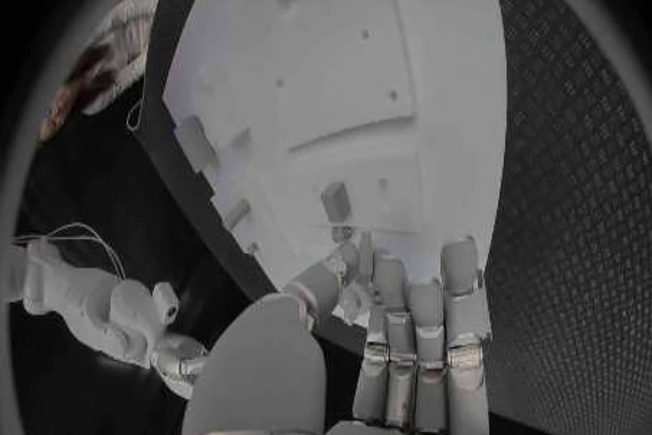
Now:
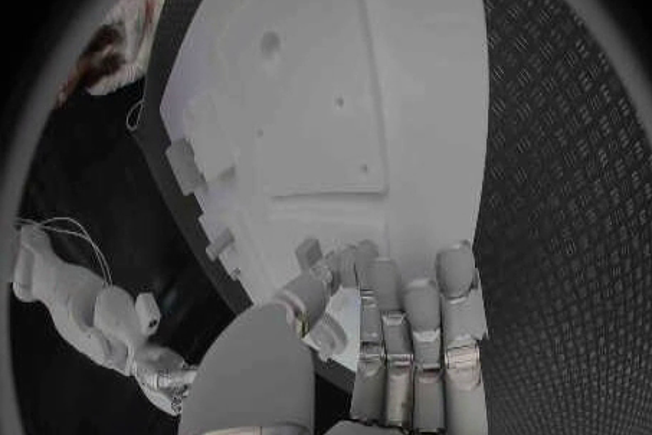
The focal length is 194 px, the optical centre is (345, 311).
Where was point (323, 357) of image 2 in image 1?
[348, 321]
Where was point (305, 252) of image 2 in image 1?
[332, 195]
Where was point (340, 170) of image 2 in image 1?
[367, 102]
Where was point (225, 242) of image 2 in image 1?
[240, 214]
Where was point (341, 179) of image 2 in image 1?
[369, 111]
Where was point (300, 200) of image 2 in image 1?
[322, 146]
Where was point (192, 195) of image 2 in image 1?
[202, 175]
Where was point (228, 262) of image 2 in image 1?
[243, 238]
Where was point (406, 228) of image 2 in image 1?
[437, 155]
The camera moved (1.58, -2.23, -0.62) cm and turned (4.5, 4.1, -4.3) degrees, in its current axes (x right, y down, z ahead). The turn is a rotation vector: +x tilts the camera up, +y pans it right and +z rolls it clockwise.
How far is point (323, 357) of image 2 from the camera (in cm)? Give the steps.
Match in image 1: (348, 321)
Lens distortion: too large to triangulate
Estimated depth ≈ 27.9 cm
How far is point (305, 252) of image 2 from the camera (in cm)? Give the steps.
Match in image 1: (332, 195)
Lens distortion: too large to triangulate
Estimated depth ≈ 13.6 cm
